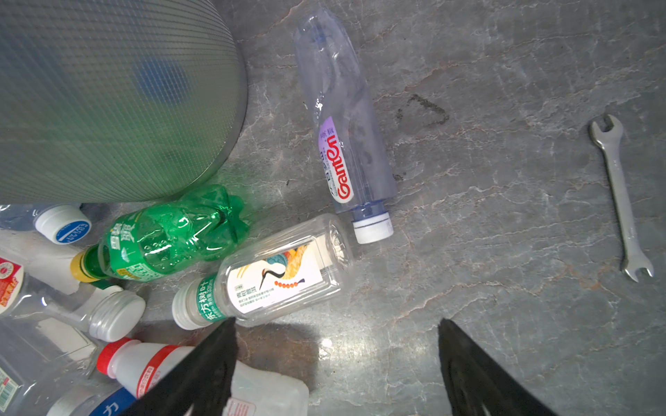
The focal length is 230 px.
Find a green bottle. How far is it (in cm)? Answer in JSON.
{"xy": [169, 236], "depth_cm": 18.9}
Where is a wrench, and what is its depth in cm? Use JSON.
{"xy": [607, 139], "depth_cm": 20.6}
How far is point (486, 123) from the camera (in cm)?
22.2
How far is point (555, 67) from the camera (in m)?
0.22
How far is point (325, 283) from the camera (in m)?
0.17
